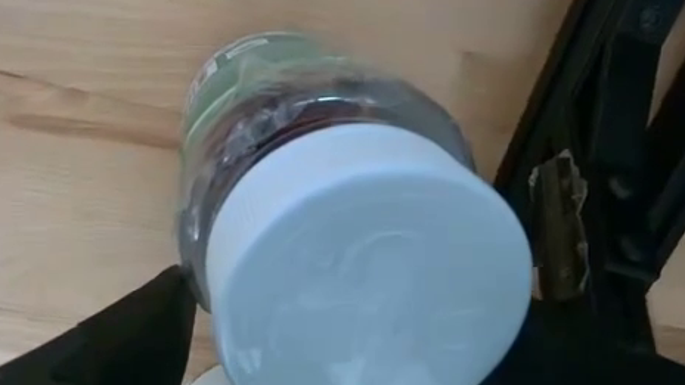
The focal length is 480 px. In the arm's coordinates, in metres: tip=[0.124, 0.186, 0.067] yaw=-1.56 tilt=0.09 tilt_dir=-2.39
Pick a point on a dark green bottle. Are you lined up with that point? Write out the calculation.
Dark green bottle: pixel (329, 217)
Spot straight below the gripper: (326, 284)
Gap right in the image ~ -0.006 m
Gap up in the image ~ 0.033 m
Image right, in the arm's axes = (cos(yaw), sin(yaw)) = (cos(-1.56), sin(-1.56)) = (0.011, -1.000)
Image up, in the arm's axes = (-sin(yaw), cos(yaw)) = (1.000, 0.011)
Move = gap right * image right + gap up * image up = -0.006 * (0.011, -1.000) + 0.033 * (1.000, 0.011) = (0.033, 0.006) m
Target = tip + move = (0.124, 0.186) + (0.033, 0.006) = (0.157, 0.192) m
Length of the move = sqrt(0.033**2 + 0.006**2) = 0.034 m
Lined up (within 0.02 m)? 0.034 >= 0.02, so no
